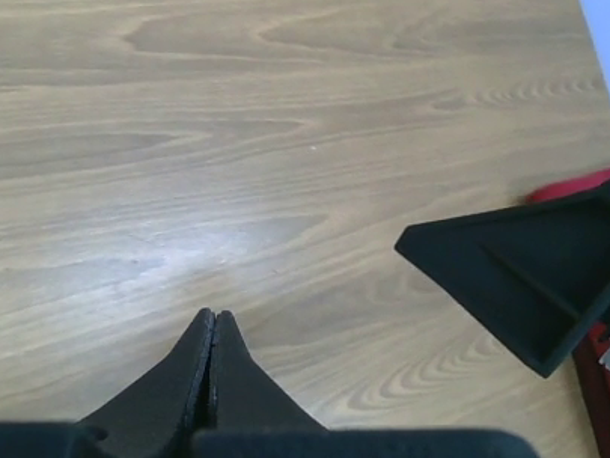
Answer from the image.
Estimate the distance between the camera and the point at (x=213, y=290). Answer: 38.2 cm
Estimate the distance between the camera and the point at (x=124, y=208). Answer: 36.0 cm
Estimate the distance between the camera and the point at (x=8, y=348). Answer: 30.5 cm
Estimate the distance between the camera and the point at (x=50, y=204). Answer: 33.5 cm
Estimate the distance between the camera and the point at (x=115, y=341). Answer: 33.9 cm
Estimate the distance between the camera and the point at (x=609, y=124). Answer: 68.5 cm
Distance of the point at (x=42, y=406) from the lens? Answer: 30.9 cm
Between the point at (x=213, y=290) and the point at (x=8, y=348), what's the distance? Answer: 13.0 cm
